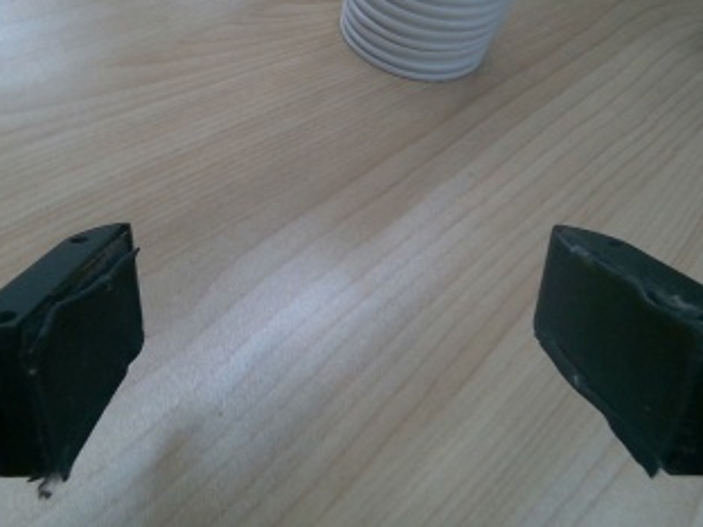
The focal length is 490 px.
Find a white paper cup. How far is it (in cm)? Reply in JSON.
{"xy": [420, 30], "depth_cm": 20.3}
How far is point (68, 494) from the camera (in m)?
0.118
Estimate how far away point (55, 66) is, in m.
0.199
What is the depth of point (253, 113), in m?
0.197
